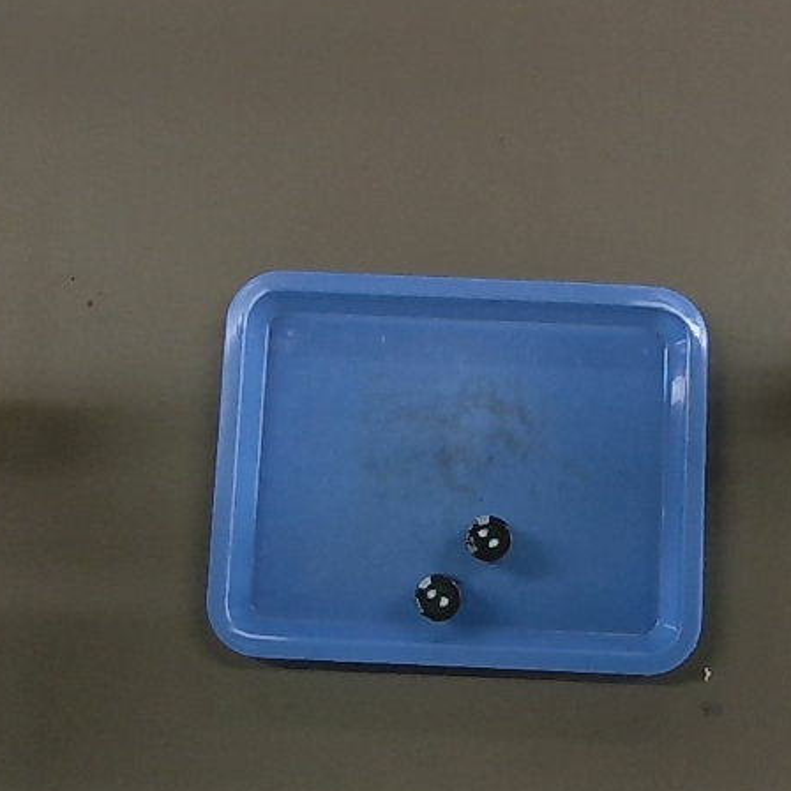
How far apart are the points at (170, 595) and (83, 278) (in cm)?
23.8
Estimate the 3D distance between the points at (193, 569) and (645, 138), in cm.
44.5
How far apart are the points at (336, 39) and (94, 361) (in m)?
0.293
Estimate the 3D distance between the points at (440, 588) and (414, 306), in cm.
19.8
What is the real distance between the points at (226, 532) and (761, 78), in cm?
50.3
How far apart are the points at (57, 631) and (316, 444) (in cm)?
22.2
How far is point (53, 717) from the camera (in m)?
0.837
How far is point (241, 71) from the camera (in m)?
0.886
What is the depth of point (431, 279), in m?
0.844
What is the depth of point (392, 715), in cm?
83.6
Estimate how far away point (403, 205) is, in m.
0.878
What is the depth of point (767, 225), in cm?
87.6
